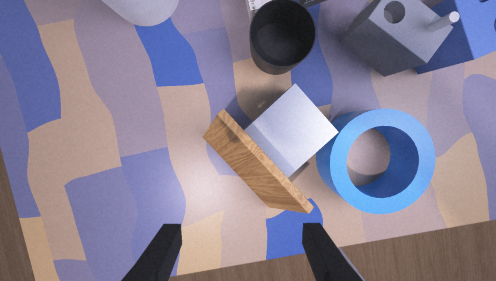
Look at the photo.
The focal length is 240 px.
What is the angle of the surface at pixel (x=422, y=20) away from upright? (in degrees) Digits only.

90

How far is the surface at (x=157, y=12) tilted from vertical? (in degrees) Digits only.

1

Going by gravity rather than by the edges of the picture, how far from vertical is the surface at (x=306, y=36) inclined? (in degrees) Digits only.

3

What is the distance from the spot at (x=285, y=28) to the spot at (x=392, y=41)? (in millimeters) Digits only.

113

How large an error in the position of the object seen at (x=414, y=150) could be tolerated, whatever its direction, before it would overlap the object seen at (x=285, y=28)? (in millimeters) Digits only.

78

